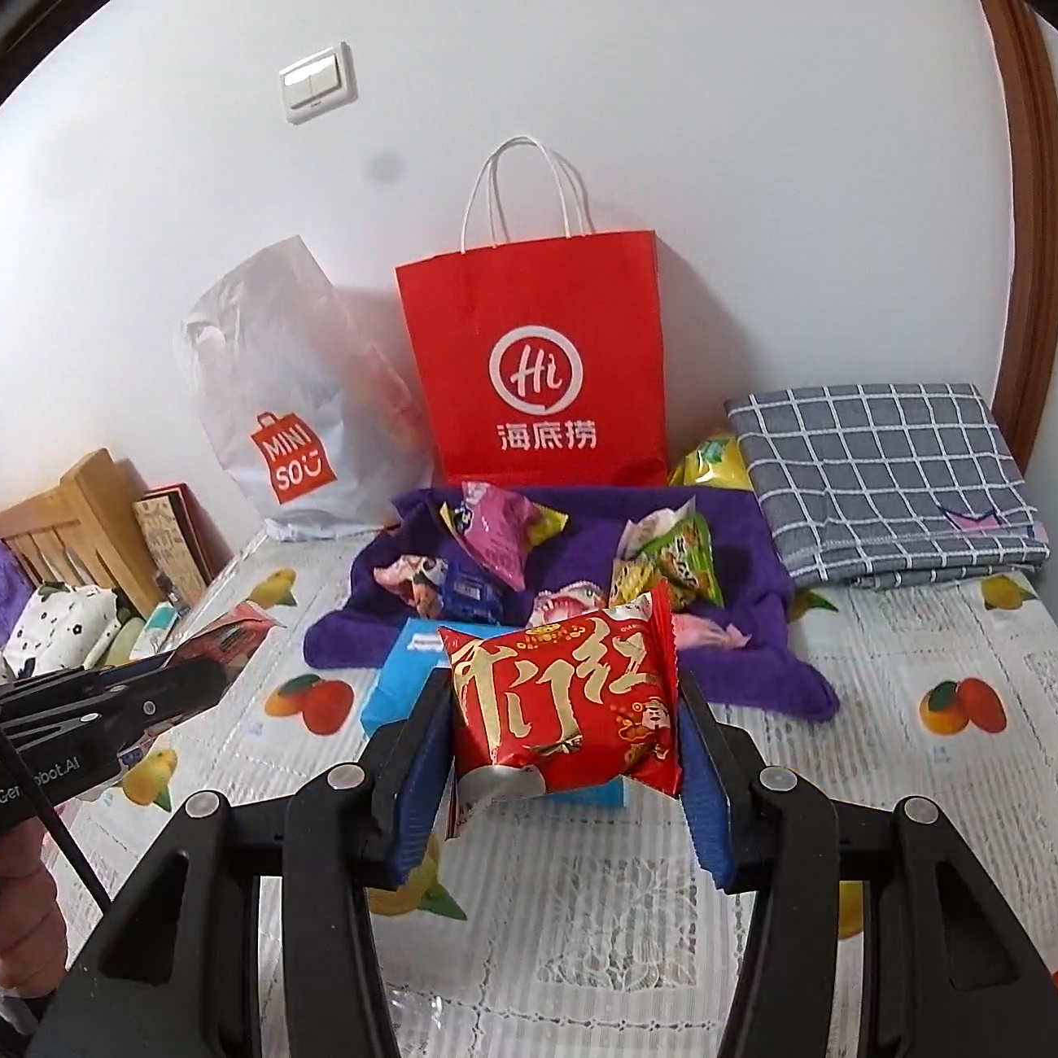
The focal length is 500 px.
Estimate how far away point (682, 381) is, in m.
0.516
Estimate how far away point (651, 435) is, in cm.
44.7
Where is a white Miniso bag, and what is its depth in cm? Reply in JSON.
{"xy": [306, 413], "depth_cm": 42.7}
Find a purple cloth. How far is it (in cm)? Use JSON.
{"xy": [762, 674], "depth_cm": 29.2}
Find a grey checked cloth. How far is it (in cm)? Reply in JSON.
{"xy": [880, 487], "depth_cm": 41.6}
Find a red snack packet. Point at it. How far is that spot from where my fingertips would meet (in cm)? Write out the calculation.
Where the fingertips would meet: at (567, 691), depth: about 12.9 cm
Red snack packet: at (568, 703), depth: about 10.2 cm
Ahead = object depth - fingertip depth = 10.2 - 12.9 = -2.7 cm
Right of the fingertips: about 0.0 cm
Down from the fingertips: about -0.5 cm
Straight-line distance = sqrt(ahead^2 + right^2 + down^2) = sqrt((-2.7)^2 + 0.0^2 + (-0.5)^2) = 2.7 cm
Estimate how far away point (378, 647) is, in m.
0.355
